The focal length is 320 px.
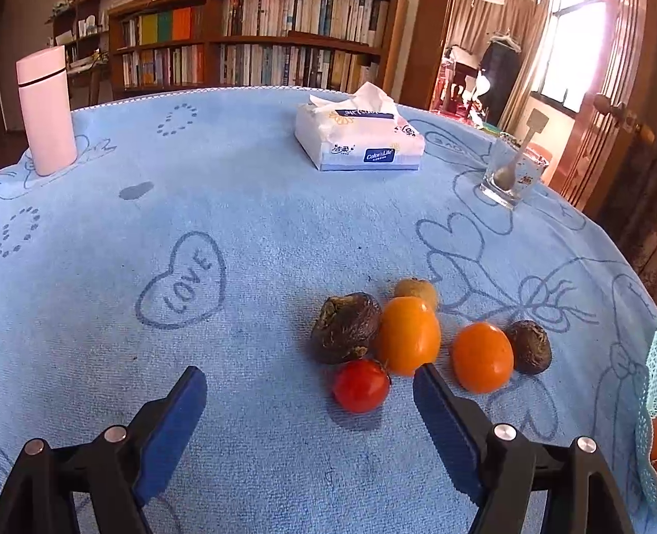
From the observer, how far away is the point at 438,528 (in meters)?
0.105

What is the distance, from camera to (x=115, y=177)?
0.829 feet

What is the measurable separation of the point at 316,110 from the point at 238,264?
0.195 m

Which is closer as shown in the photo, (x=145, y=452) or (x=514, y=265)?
(x=145, y=452)

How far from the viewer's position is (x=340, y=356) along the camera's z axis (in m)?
0.145

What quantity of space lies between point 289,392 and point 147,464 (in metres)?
0.096

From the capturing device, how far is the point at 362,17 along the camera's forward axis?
0.919m

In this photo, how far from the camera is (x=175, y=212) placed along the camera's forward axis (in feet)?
0.747

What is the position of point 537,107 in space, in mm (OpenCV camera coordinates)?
(2693, -2065, 3005)

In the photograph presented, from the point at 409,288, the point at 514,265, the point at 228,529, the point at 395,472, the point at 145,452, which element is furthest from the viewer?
the point at 514,265

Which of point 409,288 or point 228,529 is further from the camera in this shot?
point 409,288

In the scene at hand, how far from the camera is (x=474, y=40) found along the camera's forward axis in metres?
3.429

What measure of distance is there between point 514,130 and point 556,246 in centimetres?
435.9

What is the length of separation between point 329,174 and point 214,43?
4.492 ft

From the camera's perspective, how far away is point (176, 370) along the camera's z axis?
0.144 m

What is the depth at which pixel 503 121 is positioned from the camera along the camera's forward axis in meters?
3.588

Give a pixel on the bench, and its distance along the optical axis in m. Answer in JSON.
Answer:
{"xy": [261, 213], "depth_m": 0.240}

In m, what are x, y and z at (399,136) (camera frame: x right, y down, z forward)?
(0.076, -0.138, 0.309)
